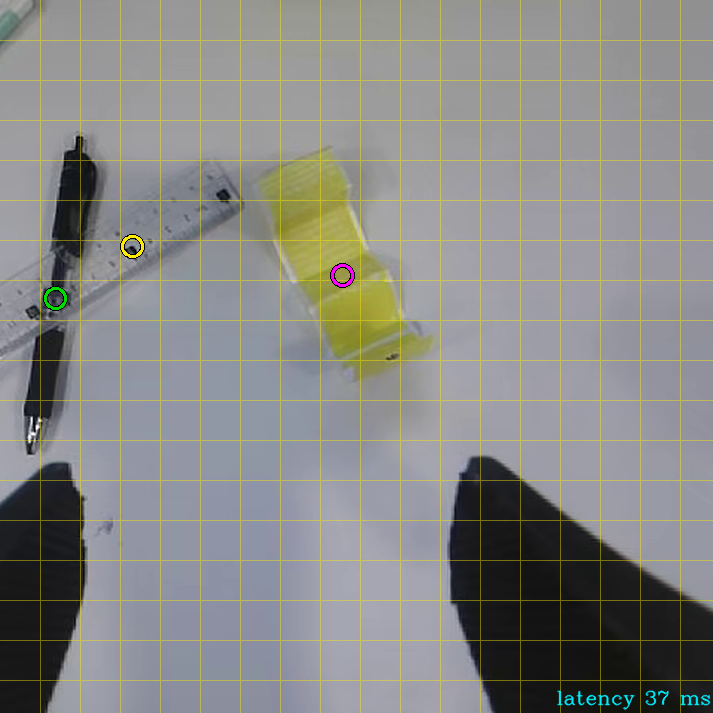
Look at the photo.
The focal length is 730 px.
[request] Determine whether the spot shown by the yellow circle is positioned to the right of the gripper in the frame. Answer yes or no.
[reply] No
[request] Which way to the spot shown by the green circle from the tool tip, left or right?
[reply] Left, that's it.
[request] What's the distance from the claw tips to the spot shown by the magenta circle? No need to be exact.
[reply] Close to 21 cm.
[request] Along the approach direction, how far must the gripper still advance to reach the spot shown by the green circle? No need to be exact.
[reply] The spot shown by the green circle is 20 cm ahead.
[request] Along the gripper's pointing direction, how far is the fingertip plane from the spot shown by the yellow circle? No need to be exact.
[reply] It's 22 cm.
